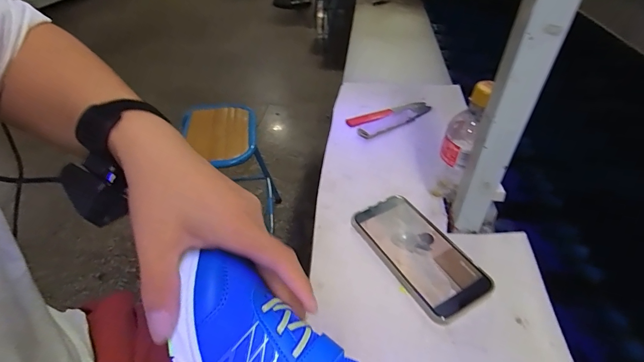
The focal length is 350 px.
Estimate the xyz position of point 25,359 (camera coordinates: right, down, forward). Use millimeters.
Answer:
(-237, 142, 280)

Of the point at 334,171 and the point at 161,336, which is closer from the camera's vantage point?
the point at 161,336

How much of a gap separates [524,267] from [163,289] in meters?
0.36

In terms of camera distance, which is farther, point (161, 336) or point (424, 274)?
point (424, 274)

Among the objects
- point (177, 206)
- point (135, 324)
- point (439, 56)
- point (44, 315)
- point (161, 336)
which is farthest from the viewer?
point (439, 56)

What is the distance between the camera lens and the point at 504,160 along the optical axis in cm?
35.3

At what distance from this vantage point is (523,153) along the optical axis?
2.221ft

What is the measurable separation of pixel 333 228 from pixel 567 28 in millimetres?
302

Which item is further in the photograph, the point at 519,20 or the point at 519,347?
the point at 519,347

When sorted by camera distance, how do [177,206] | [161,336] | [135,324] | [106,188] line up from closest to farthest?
[161,336] → [177,206] → [106,188] → [135,324]

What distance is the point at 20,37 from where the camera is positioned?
0.30 meters

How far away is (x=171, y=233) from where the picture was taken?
0.780 feet

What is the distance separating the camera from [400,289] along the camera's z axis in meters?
0.37

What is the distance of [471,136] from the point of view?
15.78 inches

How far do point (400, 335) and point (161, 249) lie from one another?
0.23 meters

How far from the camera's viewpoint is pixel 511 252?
1.281 ft

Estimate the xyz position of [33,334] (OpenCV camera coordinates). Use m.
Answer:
(-0.244, 0.130, 0.296)

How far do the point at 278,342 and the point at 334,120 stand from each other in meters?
0.44

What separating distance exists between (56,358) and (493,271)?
1.407ft

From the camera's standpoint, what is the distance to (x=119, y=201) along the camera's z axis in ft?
0.89

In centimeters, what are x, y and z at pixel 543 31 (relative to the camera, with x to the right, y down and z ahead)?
(17.4, -11.7, 27.6)

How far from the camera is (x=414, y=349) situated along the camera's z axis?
32.9 cm

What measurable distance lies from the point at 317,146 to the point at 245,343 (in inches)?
68.82
